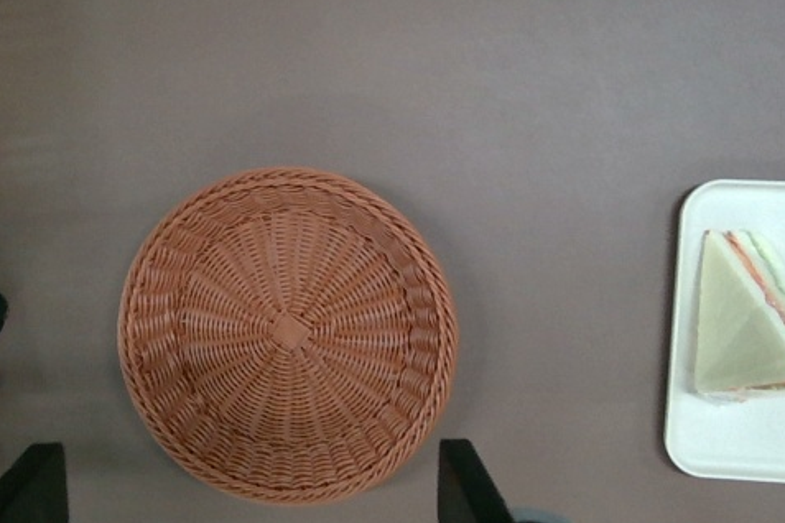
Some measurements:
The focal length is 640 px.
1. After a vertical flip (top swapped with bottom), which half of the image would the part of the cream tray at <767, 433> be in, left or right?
Right
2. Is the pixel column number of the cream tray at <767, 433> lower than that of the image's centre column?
No
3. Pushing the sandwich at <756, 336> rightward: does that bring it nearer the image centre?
No
